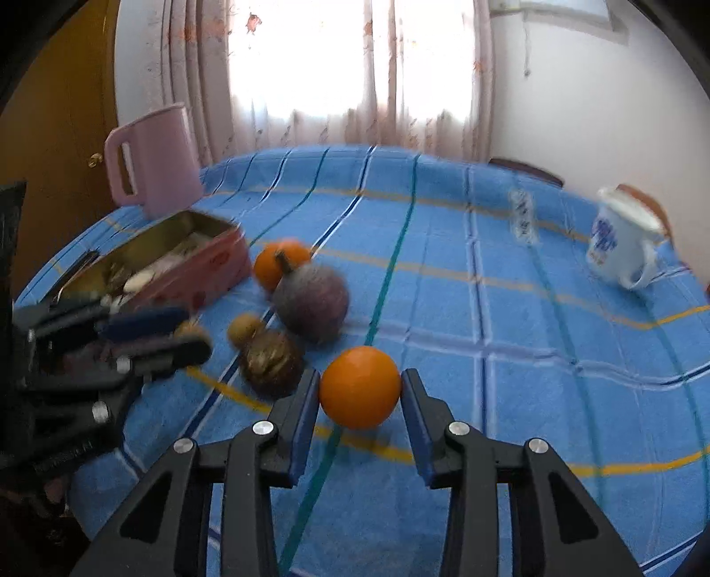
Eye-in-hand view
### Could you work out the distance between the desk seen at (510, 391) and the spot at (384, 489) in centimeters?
It comes to 9.1 centimeters.

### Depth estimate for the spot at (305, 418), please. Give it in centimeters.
Roughly 8.5 centimeters from the viewpoint.

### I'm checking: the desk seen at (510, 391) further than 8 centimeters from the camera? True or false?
True

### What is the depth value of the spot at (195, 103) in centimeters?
Depth: 67.7 centimeters.

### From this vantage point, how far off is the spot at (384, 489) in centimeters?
I'd say 10.4 centimeters.

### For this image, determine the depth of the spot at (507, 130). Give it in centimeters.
It's roughly 173.8 centimeters from the lens.

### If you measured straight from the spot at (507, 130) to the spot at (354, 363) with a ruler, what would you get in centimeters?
My estimate is 259.1 centimeters.

